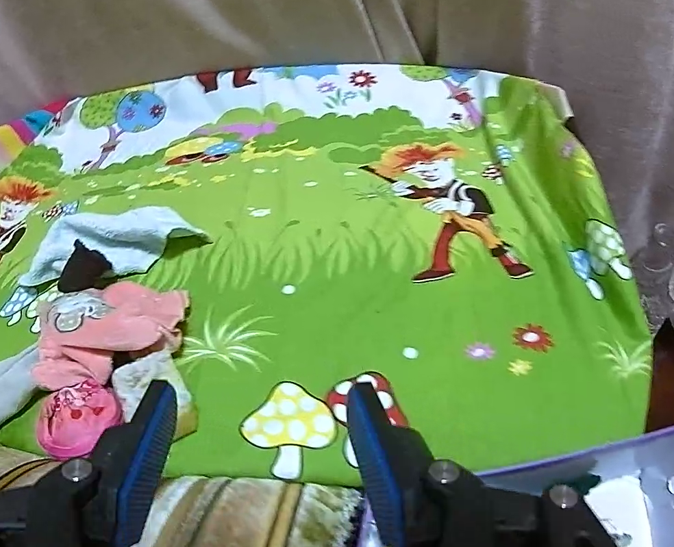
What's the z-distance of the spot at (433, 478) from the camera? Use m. 0.078m
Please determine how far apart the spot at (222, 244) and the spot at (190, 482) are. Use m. 0.254m
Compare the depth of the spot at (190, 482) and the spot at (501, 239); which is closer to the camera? the spot at (190, 482)
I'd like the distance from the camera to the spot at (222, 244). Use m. 0.417m
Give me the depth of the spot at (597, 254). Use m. 0.349m
